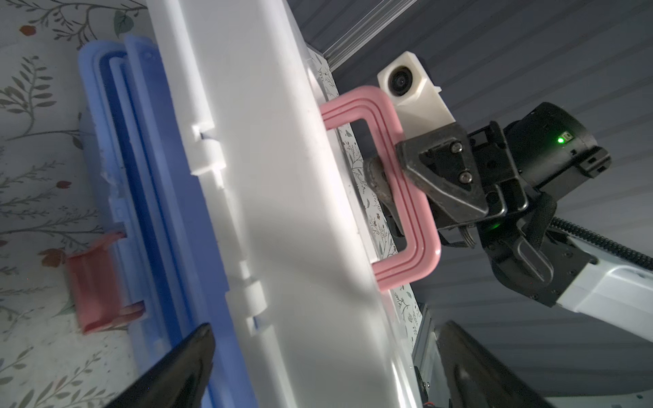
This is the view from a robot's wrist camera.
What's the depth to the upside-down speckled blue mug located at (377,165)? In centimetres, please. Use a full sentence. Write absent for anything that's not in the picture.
absent

depth of the point at (494,103)
In centimetres, please. Use a full sentence.
The camera sees the point at (494,103) at a depth of 51.2 cm.

Where in the image do you see a pink handle, and how far from the camera (in centimetres)? Write absent for anything that's not in the picture.
(423,226), 13.1 cm

Answer this for the image: the point at (100,126) closer to the camera than the point at (458,15)? Yes or no?
Yes

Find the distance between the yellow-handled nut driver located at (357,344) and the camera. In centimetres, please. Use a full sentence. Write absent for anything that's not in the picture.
absent

